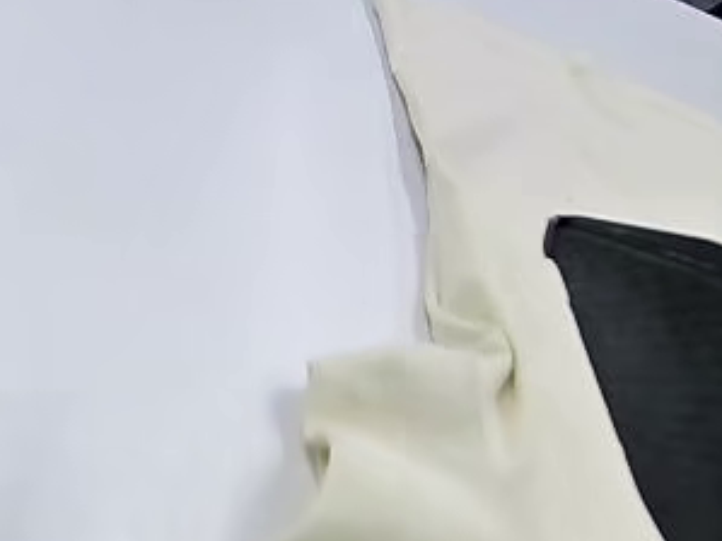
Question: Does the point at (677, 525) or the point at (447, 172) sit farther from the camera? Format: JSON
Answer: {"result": "point at (447, 172)"}

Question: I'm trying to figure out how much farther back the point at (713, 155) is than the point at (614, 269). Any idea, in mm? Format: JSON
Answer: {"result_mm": 330}

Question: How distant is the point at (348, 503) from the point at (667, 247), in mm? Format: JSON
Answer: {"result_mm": 96}

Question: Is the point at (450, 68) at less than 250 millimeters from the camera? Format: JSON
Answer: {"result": false}

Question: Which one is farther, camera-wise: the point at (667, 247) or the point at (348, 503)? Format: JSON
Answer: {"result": "point at (348, 503)"}

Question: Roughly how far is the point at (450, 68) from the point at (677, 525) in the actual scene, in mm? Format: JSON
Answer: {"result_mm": 282}

